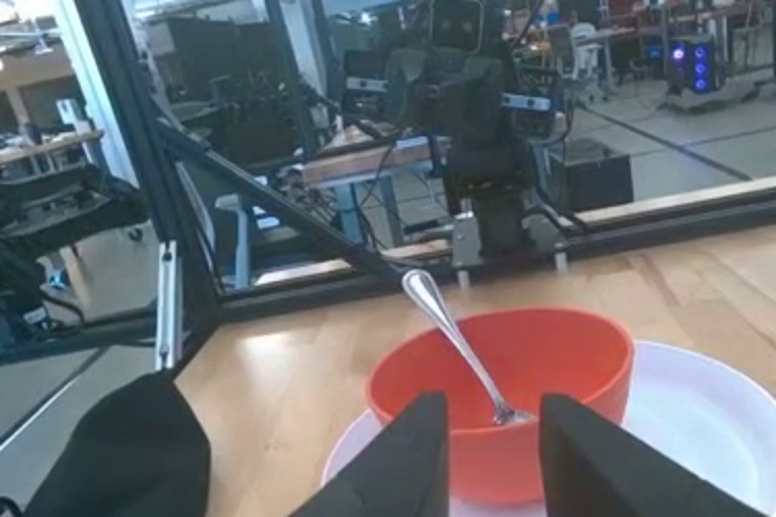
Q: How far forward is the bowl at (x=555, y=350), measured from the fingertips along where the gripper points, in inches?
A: Approximately 11.7 inches.
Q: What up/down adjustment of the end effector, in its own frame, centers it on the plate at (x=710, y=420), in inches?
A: It's 5.4 inches down.
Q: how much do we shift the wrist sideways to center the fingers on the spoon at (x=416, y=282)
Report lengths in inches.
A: About 0.7 inches left, I think.
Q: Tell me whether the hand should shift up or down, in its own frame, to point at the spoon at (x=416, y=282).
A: It's down.
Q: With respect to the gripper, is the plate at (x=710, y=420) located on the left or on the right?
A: Right, that's it.
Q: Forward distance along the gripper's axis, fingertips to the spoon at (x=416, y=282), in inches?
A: Something like 13.0 inches.
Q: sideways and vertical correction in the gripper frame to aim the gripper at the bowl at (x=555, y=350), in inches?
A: You'd move 2.8 inches right and 4.2 inches down.
